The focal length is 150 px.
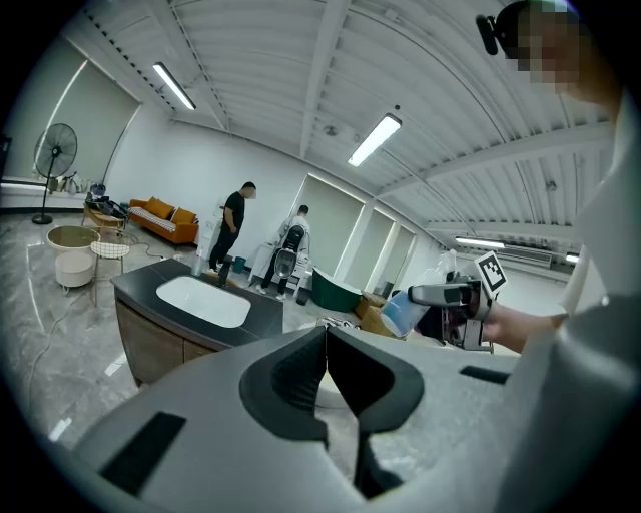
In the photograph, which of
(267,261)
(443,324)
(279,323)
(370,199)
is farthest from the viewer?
(370,199)

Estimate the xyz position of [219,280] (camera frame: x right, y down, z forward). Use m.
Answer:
(-0.633, 0.161, 0.814)

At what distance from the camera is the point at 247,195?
2.469 meters

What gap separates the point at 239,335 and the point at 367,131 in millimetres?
2718

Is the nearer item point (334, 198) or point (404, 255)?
point (334, 198)

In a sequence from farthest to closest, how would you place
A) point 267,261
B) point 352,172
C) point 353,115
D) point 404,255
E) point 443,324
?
point 404,255
point 352,172
point 267,261
point 353,115
point 443,324

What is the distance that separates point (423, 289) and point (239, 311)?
2.645ft

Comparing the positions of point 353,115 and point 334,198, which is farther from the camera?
point 334,198

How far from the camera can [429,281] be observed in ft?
0.664

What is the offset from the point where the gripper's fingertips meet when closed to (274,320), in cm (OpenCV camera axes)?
(-26.4, 29.9, 63.4)

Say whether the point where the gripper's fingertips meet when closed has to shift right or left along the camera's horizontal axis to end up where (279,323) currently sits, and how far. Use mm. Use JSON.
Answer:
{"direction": "left", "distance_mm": 235}

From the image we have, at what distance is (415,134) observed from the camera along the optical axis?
1.489 m

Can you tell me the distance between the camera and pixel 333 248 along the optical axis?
3.863 meters

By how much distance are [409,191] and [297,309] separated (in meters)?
3.396

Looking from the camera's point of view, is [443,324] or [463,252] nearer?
[443,324]

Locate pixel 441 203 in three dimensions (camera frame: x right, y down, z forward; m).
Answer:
(2.571, -1.092, 2.714)

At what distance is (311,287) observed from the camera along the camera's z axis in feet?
11.259

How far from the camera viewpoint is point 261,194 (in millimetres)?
3233

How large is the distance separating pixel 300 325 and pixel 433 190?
3.098 meters

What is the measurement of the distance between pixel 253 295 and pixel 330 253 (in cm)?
302.7

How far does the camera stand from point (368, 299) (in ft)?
10.968

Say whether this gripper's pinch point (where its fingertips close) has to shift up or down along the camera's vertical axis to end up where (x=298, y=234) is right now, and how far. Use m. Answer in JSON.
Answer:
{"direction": "up", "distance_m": 0.368}

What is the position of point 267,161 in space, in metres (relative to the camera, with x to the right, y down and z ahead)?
(-1.312, -2.190, 3.145)

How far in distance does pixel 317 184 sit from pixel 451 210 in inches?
125.78

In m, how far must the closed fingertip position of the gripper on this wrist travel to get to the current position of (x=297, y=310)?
2.747

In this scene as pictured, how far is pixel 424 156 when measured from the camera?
1785 mm

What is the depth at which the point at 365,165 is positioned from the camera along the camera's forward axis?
2.812 meters
